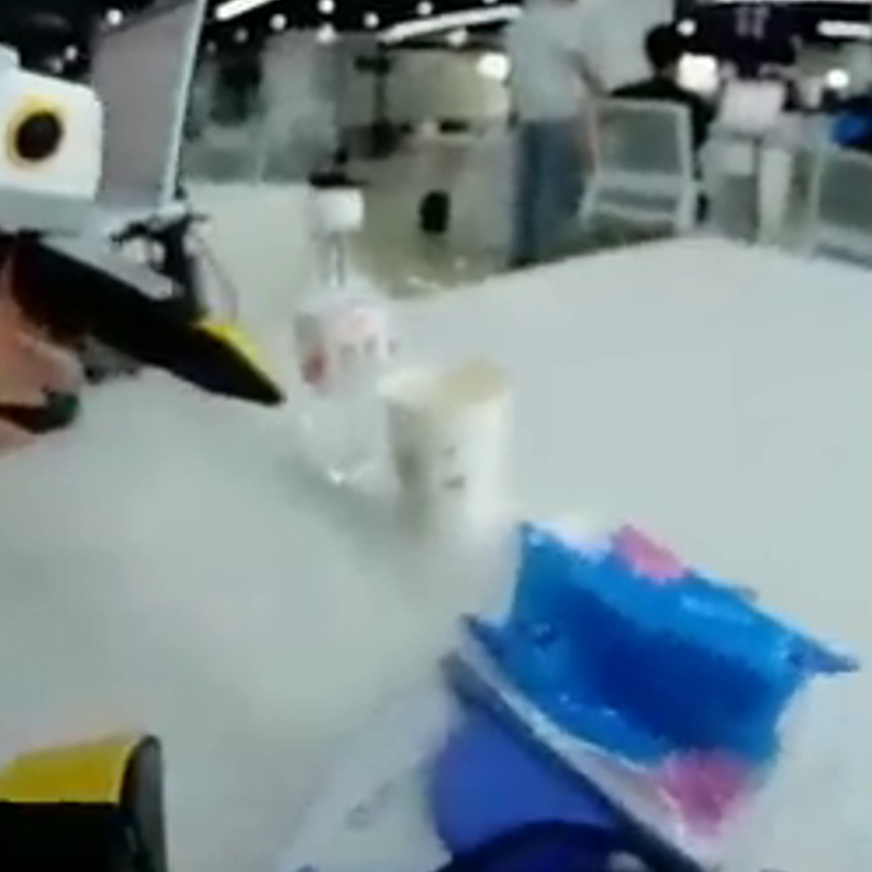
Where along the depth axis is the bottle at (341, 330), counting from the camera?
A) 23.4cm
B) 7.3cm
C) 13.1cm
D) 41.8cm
D
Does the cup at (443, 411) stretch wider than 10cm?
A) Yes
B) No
B
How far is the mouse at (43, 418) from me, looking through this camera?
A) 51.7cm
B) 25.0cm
A
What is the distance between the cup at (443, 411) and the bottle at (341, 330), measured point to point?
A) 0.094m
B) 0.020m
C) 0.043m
A
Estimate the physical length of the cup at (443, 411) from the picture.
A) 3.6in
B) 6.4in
A
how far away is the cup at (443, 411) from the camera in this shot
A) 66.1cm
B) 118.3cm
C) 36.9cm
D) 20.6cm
C
